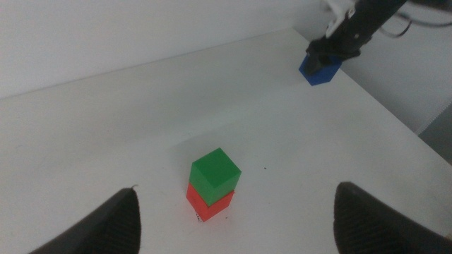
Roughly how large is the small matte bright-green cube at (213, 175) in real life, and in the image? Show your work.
Real size ≈ 6.7 cm
Edge pixels: (195, 188), (233, 163)
Apparent size = √((233 − 195)² + (188 − 163)²) = 45 px
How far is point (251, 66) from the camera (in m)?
0.753
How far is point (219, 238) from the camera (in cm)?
48.0
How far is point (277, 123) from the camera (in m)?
0.648
